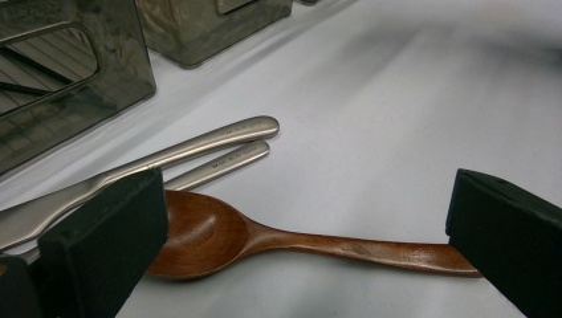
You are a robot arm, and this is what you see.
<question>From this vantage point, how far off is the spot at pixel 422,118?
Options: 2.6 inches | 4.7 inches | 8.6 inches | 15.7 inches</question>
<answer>8.6 inches</answer>
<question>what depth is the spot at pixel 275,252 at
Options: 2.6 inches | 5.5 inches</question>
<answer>5.5 inches</answer>
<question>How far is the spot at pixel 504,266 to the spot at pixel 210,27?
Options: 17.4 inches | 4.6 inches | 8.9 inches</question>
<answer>8.9 inches</answer>
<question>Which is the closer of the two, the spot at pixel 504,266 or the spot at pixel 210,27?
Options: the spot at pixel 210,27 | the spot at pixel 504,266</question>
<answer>the spot at pixel 504,266</answer>
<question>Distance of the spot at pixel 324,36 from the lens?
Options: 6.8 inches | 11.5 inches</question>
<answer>11.5 inches</answer>
